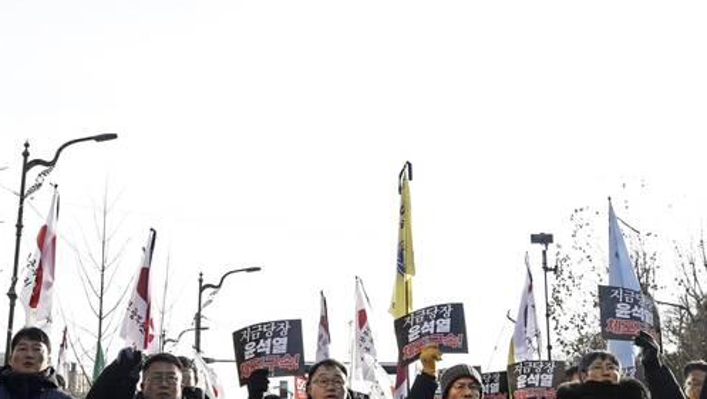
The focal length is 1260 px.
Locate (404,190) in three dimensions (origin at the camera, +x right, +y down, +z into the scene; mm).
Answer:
(605, -105, 15570)

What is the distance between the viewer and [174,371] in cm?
759

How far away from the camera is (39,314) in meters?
20.0

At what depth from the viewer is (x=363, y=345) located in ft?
91.0

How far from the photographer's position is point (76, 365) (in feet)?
140

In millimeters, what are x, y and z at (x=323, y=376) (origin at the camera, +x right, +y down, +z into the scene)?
(-184, 1048, 7455)

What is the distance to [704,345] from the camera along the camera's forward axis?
5234cm

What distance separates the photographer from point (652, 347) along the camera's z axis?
7.95 metres

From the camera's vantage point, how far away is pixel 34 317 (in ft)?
66.4

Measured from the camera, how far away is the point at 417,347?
1300cm

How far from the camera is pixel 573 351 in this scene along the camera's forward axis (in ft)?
180
